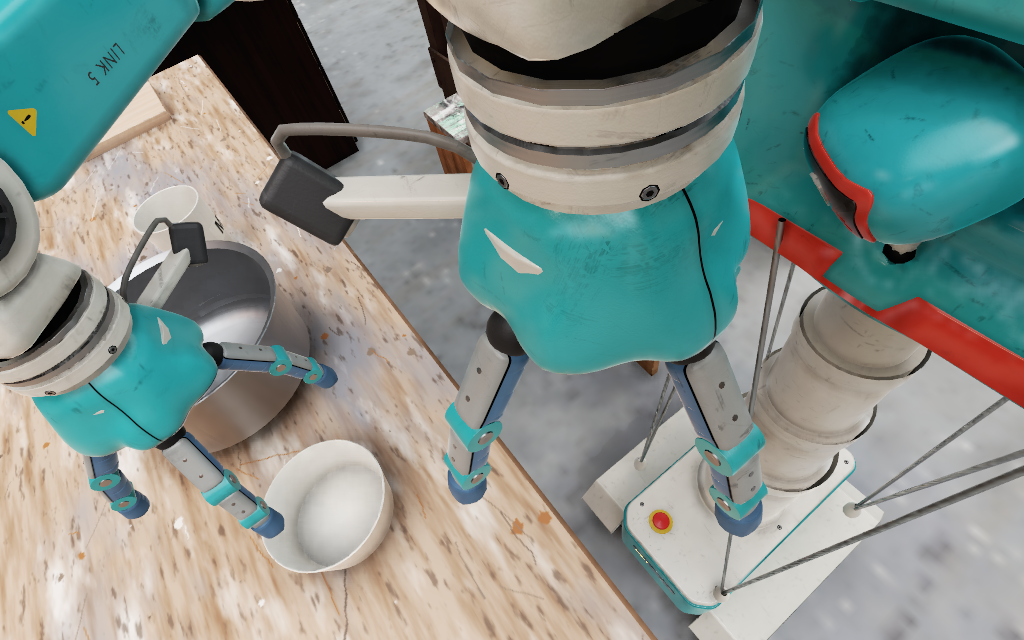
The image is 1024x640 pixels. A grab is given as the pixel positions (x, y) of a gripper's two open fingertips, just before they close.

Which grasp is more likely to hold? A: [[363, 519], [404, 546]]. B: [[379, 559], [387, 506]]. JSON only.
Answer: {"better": "A", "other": "finger_hits_object"}

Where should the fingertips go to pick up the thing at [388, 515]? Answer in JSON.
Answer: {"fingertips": [[364, 527], [398, 545]]}

